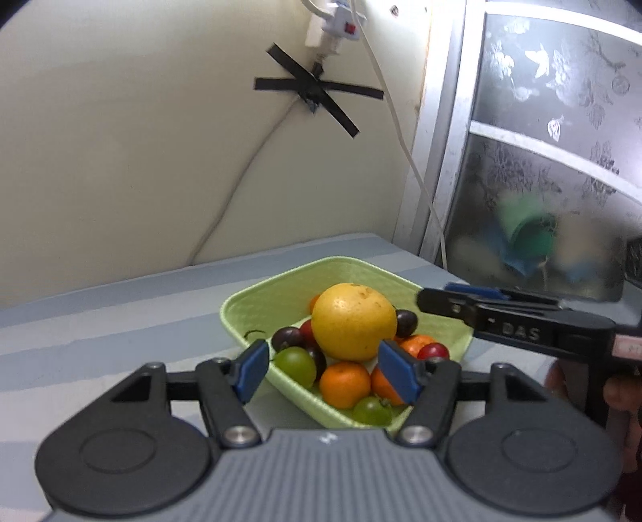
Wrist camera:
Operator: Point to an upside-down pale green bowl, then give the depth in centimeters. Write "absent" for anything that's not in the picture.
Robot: absent
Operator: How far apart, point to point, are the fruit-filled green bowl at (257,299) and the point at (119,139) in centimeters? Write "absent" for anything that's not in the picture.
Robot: About 26.3 cm.
